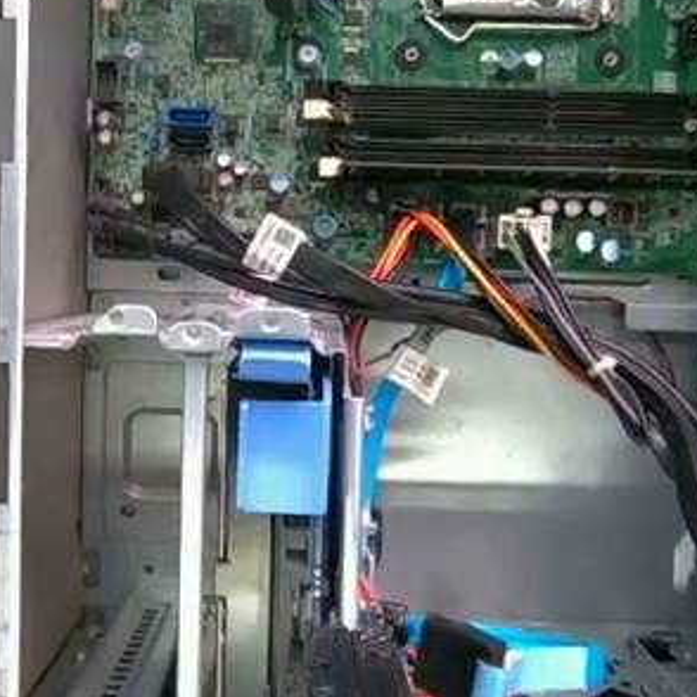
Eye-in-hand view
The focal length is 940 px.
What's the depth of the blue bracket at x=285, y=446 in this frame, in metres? Looks like 0.218 m.
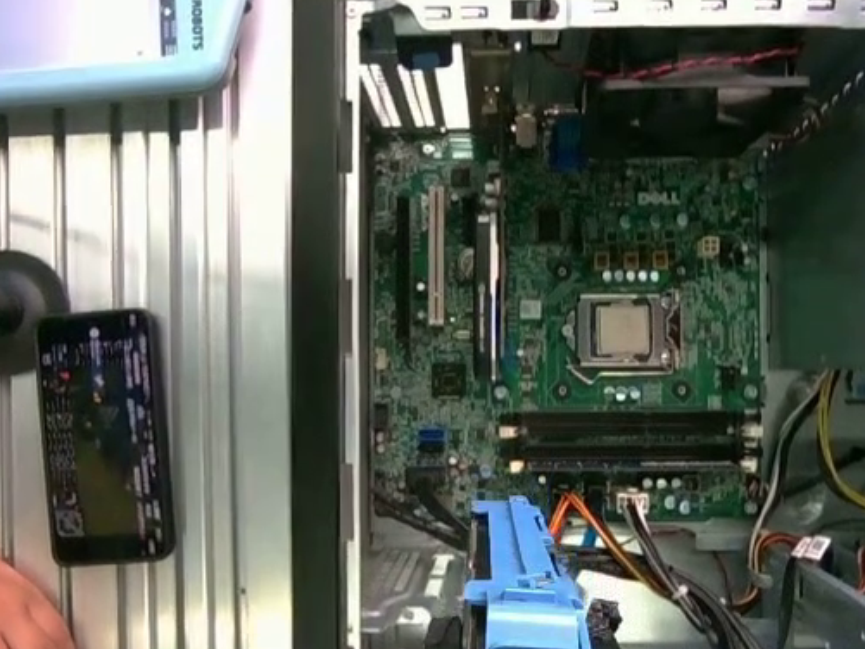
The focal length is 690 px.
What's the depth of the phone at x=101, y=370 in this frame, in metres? Looks like 0.442 m.
